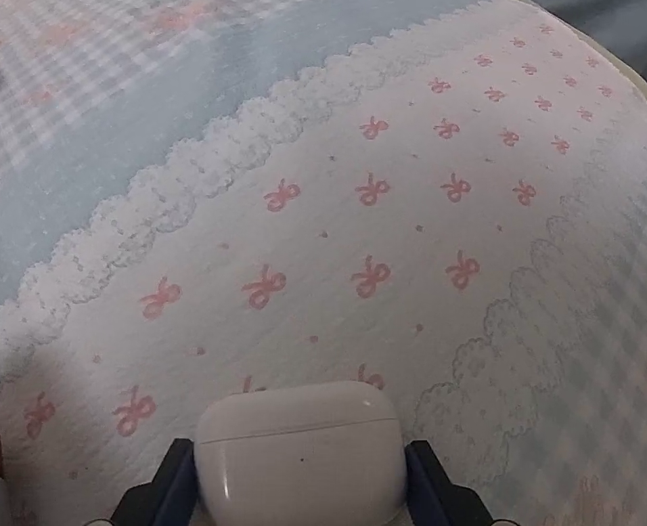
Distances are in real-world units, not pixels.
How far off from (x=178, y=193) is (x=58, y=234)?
1.88 inches

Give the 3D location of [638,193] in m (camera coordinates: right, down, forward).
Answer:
(0.161, -0.044, 0.169)

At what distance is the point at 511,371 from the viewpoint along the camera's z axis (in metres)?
0.12

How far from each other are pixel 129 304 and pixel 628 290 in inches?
7.35

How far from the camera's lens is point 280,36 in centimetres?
20.0

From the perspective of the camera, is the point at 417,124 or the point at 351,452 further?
the point at 417,124

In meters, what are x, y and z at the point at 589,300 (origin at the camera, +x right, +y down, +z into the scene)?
(0.100, 0.010, 0.135)

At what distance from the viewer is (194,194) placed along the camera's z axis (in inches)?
5.63

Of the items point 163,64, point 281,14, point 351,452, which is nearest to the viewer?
point 351,452

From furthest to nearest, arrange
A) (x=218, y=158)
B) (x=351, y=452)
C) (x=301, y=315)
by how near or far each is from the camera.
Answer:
1. (x=218, y=158)
2. (x=301, y=315)
3. (x=351, y=452)

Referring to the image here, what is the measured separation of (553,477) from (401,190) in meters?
0.11

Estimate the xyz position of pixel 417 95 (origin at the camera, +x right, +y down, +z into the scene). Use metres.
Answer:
(0.043, -0.079, 0.180)

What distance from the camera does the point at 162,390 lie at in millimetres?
109

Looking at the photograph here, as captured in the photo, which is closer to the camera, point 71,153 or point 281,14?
point 71,153

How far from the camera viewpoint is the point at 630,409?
115 millimetres

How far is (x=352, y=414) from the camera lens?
0.321 ft

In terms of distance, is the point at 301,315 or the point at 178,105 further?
the point at 178,105

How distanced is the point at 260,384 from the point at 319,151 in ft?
0.29

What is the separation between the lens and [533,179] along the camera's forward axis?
0.16m

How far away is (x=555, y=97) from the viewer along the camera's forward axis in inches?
7.82

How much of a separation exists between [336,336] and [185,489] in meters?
0.06

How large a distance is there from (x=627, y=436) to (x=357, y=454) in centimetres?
10.2

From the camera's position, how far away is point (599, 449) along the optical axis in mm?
108
